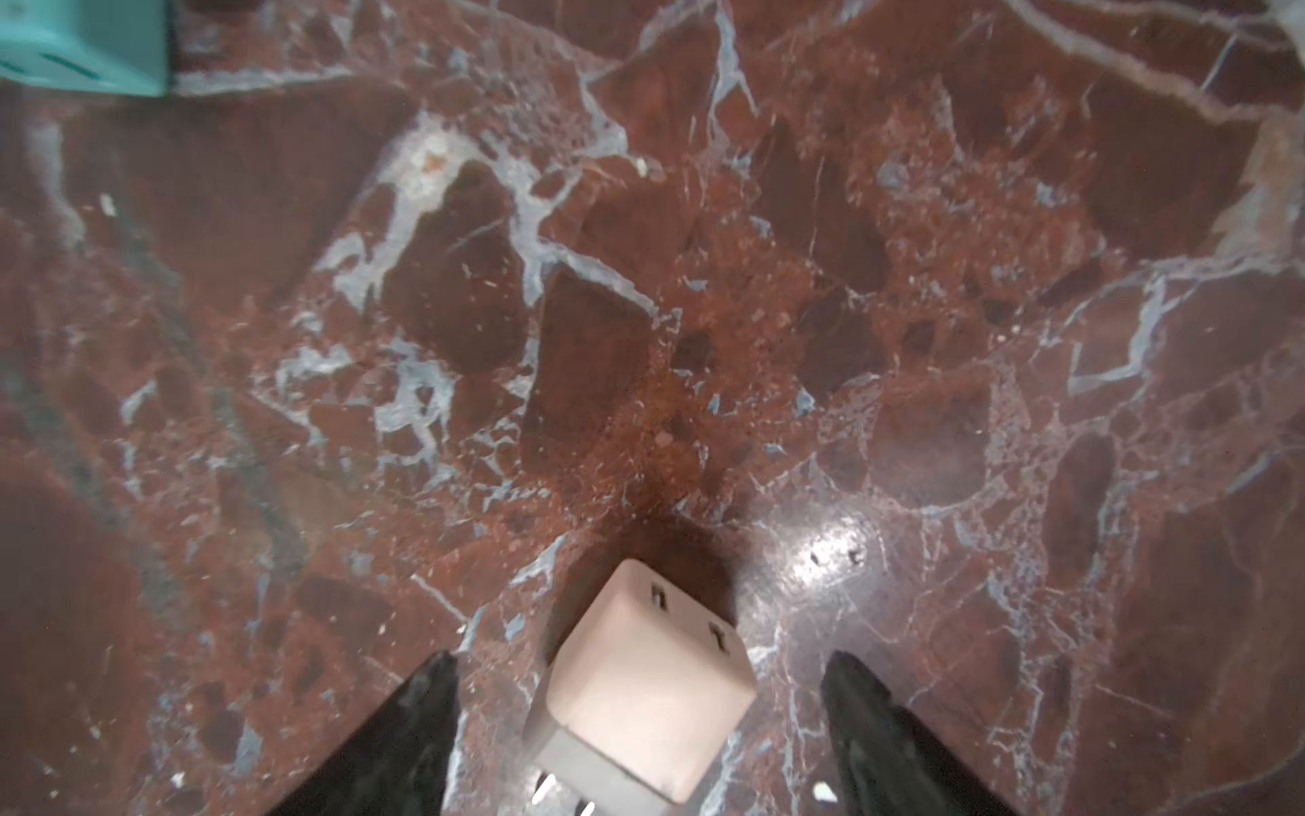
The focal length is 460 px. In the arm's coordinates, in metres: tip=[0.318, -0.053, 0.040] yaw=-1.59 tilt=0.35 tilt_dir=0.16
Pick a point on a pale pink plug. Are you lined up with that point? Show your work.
Pale pink plug: at (641, 692)
Going straight down, the gripper lands at: (633, 636)
Offset right in the picture ≈ 0.002 m
Offset up in the picture ≈ -0.013 m
Picture right, in the arm's axes = (cos(yaw), sin(yaw)) = (cos(-1.59), sin(-1.59)) = (-0.019, -1.000)
Picture up, in the arm's axes = (-sin(yaw), cos(yaw)) = (1.000, -0.019)
Move = offset right * picture right + offset up * picture up = 0.002 * (-0.019, -1.000) + (-0.013) * (1.000, -0.019) = (-0.013, -0.002) m
Goal = tip + move = (0.318, -0.053) + (-0.013, -0.002) = (0.305, -0.055) m
Distance to move = sqrt((-0.013)^2 + (-0.002)^2) = 0.013 m
Lined up (within 0.02 m)? 0.013 < 0.02, so yes
